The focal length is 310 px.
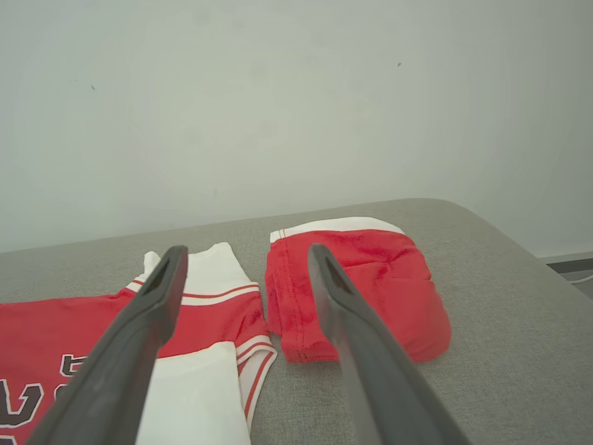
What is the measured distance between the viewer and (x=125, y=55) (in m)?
0.494

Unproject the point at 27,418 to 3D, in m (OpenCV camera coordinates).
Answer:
(-0.225, 0.167, 0.219)

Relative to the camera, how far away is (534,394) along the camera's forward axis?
0.245m

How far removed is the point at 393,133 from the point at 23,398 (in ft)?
2.216

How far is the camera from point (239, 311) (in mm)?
302

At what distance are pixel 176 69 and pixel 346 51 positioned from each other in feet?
0.996

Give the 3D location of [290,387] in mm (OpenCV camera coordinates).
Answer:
(-5, 135, 247)

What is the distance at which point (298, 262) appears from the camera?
0.300 metres

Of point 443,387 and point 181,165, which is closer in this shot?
point 443,387

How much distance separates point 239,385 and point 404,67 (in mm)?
579

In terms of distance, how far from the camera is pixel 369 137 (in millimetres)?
626

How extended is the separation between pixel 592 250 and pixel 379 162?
28.01 inches

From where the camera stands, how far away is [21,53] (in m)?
0.464

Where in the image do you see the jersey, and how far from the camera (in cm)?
(17, 347), 27.4 cm

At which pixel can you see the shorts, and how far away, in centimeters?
(396, 303), 25.7 centimeters

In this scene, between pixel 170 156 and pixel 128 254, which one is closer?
pixel 128 254

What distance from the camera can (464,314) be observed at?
0.315m

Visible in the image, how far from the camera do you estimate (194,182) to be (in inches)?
24.58

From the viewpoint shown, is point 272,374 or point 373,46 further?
point 373,46
